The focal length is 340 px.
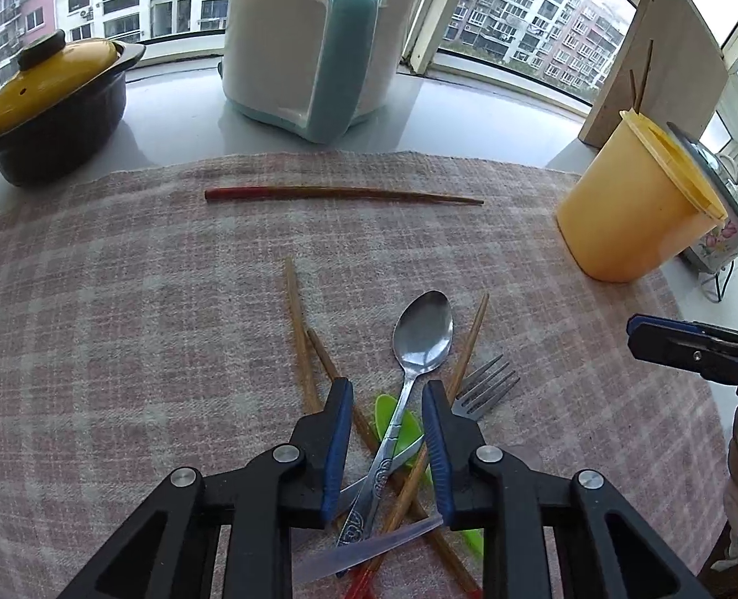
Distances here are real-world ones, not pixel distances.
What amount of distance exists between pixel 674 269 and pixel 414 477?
506 millimetres

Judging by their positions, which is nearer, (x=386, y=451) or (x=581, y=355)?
(x=386, y=451)

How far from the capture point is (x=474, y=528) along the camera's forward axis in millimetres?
64

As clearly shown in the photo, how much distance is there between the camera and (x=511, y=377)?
202 mm

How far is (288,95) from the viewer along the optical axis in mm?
229

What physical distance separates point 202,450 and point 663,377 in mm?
391

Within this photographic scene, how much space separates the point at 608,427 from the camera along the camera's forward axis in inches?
7.87

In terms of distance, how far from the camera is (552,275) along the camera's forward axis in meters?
0.260

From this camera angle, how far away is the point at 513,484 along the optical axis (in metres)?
0.063

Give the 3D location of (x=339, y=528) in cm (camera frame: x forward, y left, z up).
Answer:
(13.5, 1.5, -10.9)

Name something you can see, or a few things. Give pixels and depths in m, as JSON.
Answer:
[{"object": "checked cloth", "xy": [106, 341], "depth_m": 0.150}, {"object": "metal spoon", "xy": [420, 335], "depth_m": 0.193}, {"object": "crossed chopsticks", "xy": [303, 335], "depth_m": 0.179}]

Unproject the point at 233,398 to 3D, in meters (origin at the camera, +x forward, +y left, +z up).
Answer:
(0.157, 0.069, -0.049)

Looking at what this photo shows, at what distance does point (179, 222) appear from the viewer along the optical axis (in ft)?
0.646

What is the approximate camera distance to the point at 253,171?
23.2cm

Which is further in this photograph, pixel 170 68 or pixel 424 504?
pixel 170 68

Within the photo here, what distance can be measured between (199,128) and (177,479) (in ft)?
0.952

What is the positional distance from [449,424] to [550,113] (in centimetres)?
63.1

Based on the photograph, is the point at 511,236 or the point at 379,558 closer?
the point at 379,558
